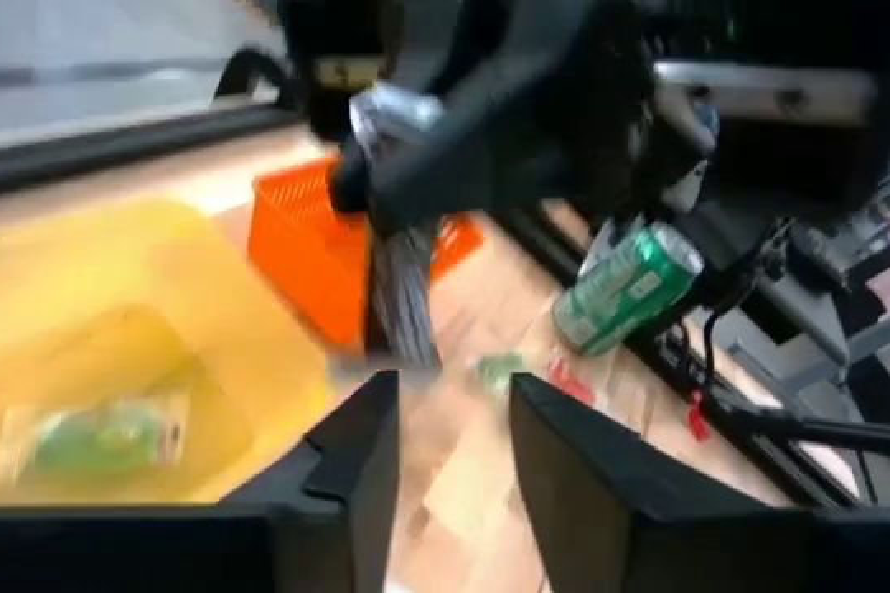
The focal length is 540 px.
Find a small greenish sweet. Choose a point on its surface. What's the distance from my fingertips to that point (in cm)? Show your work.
Where the fingertips would meet: at (458, 394), depth ≈ 11.0 cm
Small greenish sweet: at (98, 443), depth ≈ 21.5 cm
Forward = object depth − fingertip depth = 21.5 − 11.0 = 10.5 cm
Right of the fingertips ≈ -13.6 cm
Down from the fingertips ≈ 3.9 cm
Distance = √(forward² + right² + down²) = √(10.5² + (-13.6)² + 3.9²) = 17.6 cm
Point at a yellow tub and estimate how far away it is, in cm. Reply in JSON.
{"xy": [76, 310], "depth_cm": 25.4}
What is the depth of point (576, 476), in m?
0.074
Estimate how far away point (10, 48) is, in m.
1.526
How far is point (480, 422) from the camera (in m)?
0.362
